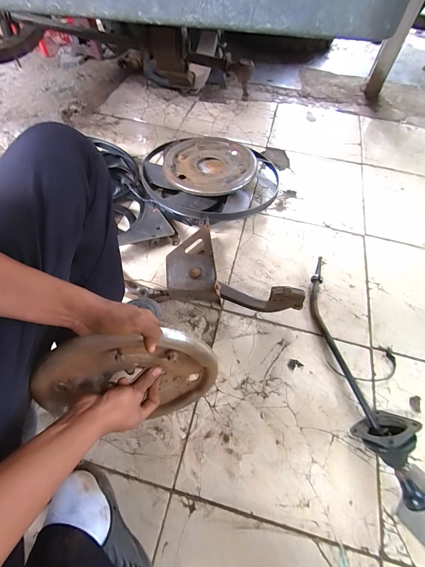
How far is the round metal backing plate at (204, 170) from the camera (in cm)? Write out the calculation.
Edge pixels: (162, 166), (257, 166)
Real size ≈ 31.5 cm
Size in pixels = 257 - 162 = 95 px
Focal length ≈ 260 px
Depth = focal length * real size / size in pixels = 260 * 31.5 / 95 = 86.2 cm
